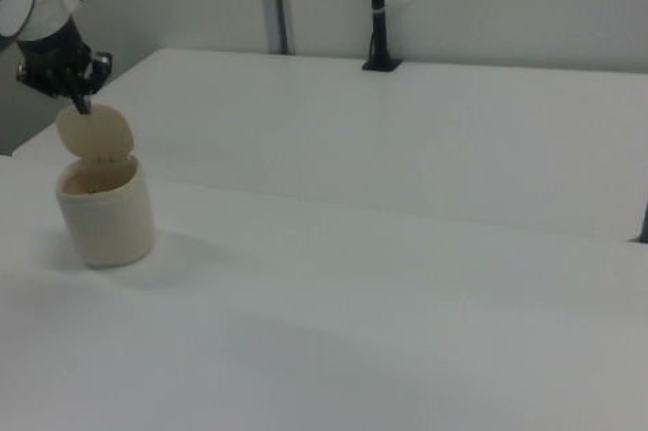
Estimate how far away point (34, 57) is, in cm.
101.0
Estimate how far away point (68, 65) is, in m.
1.053
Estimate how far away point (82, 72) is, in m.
1.073
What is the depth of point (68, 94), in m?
1.108
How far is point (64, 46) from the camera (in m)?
1.007
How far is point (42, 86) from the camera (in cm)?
109.3
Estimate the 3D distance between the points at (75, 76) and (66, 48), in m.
0.064
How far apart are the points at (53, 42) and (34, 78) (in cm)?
10.9
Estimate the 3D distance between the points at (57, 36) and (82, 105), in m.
0.154
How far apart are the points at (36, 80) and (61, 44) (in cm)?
10.5
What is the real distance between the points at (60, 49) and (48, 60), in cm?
2.2
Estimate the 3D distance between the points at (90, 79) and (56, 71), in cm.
5.2
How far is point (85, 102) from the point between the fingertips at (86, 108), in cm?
2.2
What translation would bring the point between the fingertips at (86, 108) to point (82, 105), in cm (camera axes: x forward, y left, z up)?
-2.3, 0.1, 0.0
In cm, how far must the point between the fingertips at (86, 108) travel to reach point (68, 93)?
5.1
